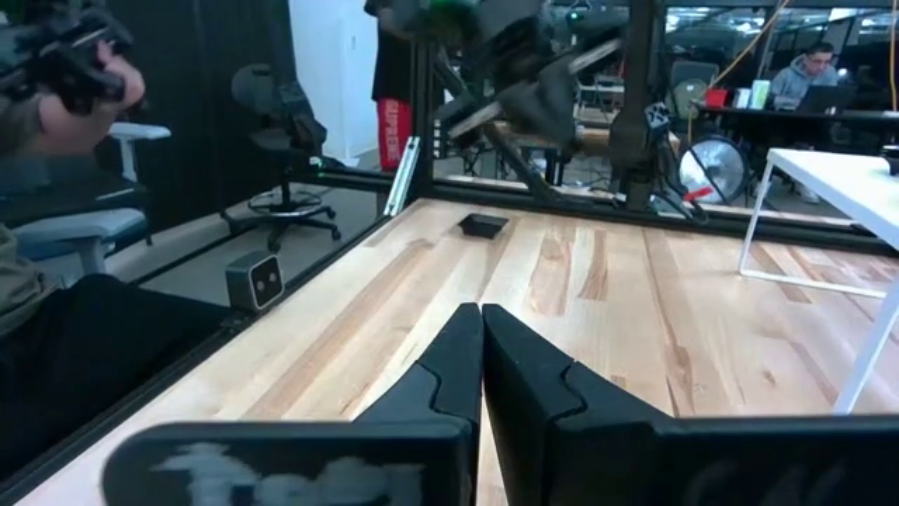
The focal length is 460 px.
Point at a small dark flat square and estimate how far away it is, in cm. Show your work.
Position in the image: (482, 224)
Edges: (460, 223), (501, 228)
Apparent span = sqrt((501 - 460)**2 + (228 - 223)**2) = 41 px
Real span ~ 6.3 cm
Depth = focal length * real span / apparent span = 460 * 6.3 / 41 = 70.7 cm
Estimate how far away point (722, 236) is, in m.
0.716
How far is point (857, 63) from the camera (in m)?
3.350
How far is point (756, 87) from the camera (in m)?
3.486
